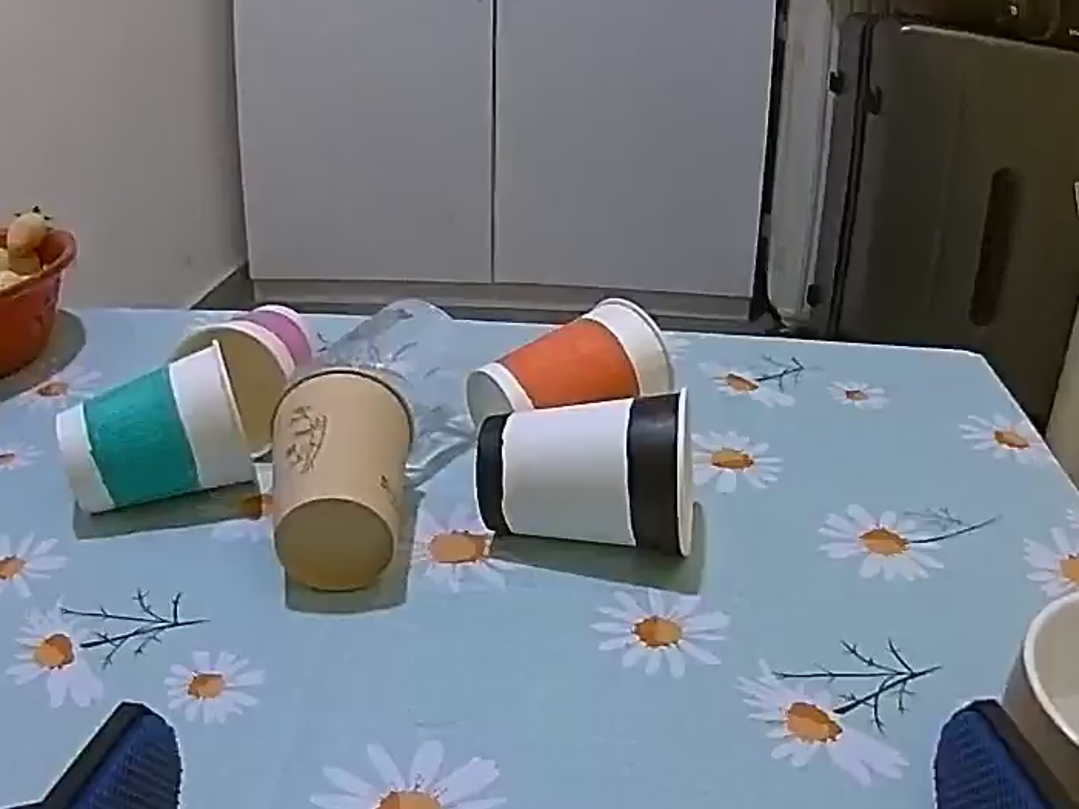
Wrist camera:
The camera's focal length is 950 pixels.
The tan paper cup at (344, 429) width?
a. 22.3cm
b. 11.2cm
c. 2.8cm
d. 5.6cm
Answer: d
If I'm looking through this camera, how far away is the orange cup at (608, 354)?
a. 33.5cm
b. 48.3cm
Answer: b
